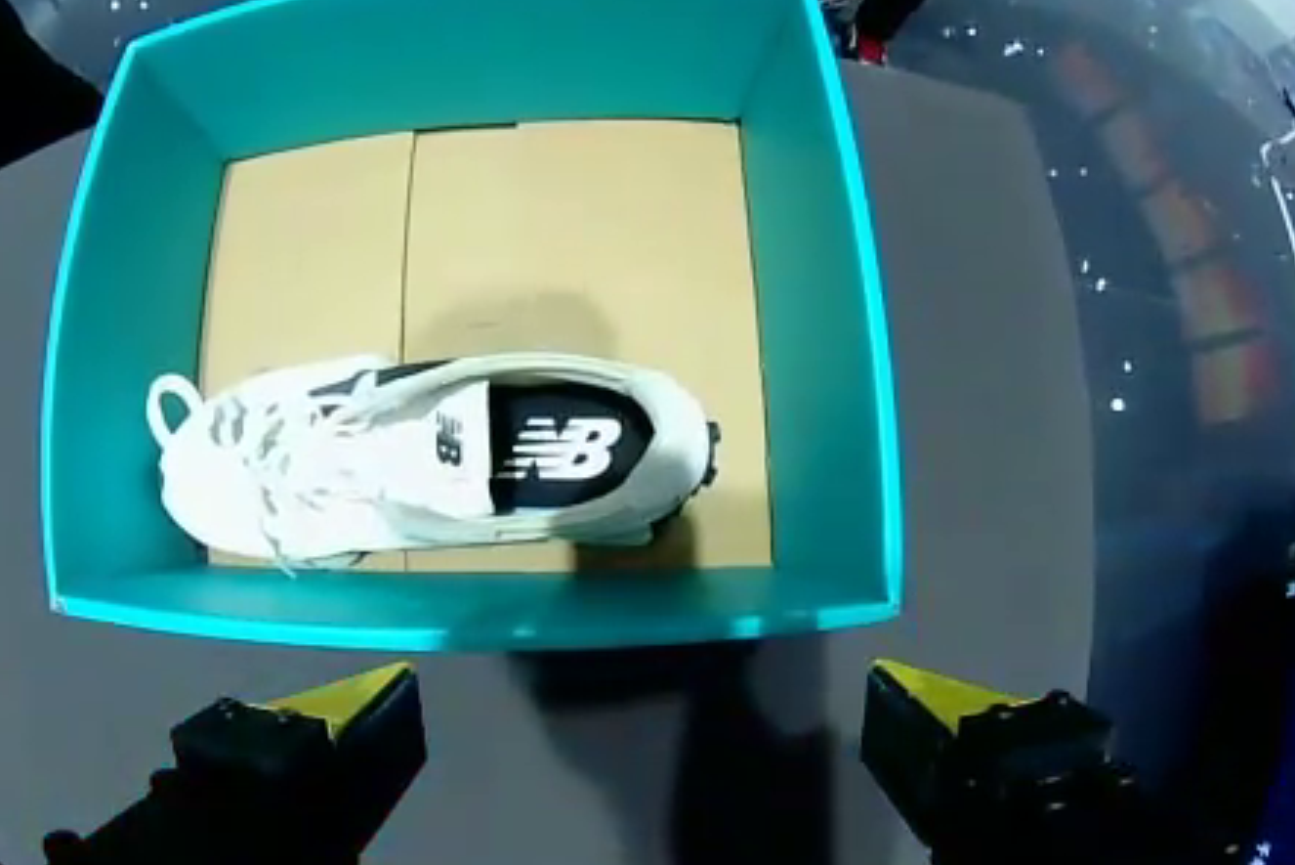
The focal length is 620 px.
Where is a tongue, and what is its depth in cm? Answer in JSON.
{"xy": [443, 450], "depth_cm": 23.9}
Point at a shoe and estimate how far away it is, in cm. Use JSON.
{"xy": [332, 464], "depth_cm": 24.0}
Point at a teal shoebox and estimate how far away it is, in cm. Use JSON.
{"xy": [534, 39], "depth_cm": 27.6}
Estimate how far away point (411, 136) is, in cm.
34.4
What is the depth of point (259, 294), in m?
0.33
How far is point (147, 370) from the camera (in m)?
0.27
